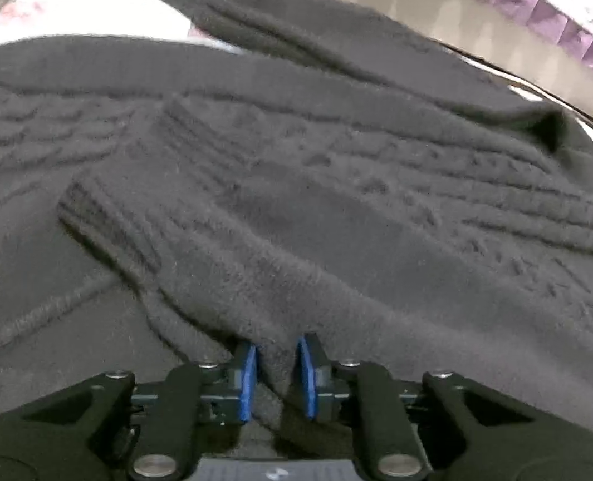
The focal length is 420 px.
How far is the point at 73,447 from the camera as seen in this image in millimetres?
57

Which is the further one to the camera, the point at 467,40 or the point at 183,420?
the point at 467,40

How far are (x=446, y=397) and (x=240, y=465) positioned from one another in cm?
4.7

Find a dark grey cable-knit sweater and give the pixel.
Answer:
[326, 217]

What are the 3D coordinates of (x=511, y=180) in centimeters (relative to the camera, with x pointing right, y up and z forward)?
(15.8, 4.5, 27.4)

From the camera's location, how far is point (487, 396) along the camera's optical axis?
8.3 cm

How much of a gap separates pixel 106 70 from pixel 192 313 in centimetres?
19.2

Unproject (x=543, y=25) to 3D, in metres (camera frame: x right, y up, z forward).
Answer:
(0.282, 0.247, 0.365)

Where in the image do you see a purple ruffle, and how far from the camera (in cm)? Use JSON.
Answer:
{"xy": [521, 0], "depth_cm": 34.8}

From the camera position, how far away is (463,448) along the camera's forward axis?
0.063 meters

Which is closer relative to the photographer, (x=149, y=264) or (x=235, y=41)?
(x=149, y=264)

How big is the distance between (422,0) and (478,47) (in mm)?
90

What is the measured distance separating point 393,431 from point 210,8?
1.321 ft

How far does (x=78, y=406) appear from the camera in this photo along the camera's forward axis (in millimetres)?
76

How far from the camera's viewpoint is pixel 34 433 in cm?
5.8

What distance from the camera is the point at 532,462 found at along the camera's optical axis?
5.4cm

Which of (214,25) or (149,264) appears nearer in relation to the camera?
(149,264)

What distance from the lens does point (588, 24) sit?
13.62 inches

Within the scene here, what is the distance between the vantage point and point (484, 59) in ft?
1.378
